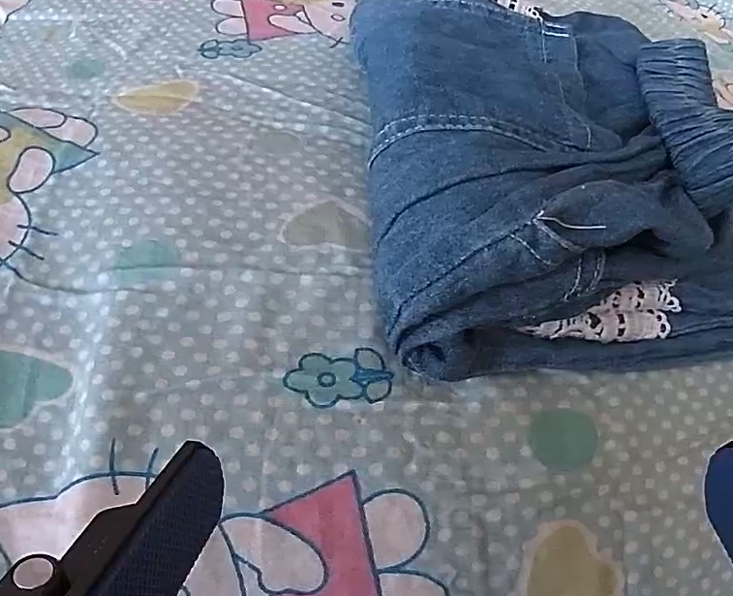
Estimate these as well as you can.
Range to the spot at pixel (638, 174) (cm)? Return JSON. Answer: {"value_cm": 17.1}
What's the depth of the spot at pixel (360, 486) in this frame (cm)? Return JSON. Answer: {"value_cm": 15.1}
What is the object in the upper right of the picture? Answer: Folded blue denim clothing
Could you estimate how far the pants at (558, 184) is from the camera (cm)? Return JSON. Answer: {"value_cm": 14.9}
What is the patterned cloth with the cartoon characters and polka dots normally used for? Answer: It is normally used to cover a surface such as a bed.
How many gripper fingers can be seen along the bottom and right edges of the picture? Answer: Two
